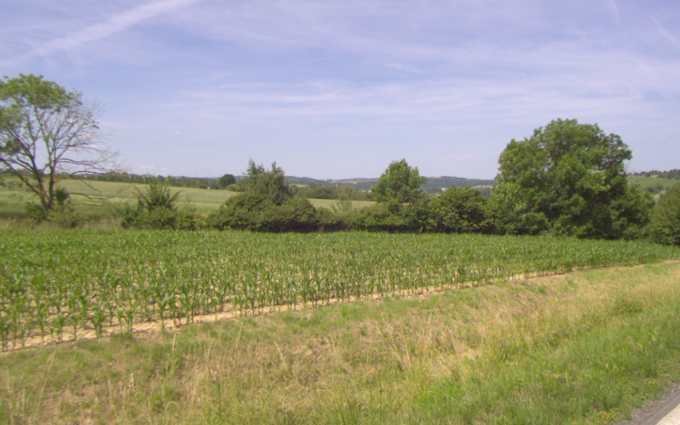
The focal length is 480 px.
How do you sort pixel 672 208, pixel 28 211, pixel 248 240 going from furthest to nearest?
1. pixel 672 208
2. pixel 28 211
3. pixel 248 240

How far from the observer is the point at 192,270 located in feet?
46.8

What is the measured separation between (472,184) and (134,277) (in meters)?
37.5

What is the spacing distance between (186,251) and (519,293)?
1275 centimetres

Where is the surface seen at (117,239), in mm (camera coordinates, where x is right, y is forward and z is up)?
(-11138, 23753, -1306)

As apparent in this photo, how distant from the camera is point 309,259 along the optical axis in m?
17.2

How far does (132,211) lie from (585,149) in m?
39.1

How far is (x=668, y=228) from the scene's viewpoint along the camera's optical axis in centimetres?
4540

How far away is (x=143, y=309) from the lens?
34.3 ft

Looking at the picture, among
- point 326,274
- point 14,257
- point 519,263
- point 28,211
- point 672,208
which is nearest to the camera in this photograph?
point 326,274

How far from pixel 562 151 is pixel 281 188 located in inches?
1163

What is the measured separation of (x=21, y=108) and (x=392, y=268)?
1358 inches

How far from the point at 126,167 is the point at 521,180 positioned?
3622 cm

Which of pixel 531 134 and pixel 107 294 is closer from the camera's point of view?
pixel 107 294

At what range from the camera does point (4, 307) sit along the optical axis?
10.0 m

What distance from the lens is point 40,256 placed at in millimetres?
16231

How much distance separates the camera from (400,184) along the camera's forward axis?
131ft

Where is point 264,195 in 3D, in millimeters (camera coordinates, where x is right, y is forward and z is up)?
(-5685, 35862, 1225)

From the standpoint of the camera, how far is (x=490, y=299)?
46.8 feet

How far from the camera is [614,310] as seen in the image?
9.45 m

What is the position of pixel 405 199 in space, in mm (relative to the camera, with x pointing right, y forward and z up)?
(5708, 41914, 1084)

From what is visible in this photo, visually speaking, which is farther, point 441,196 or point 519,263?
point 441,196
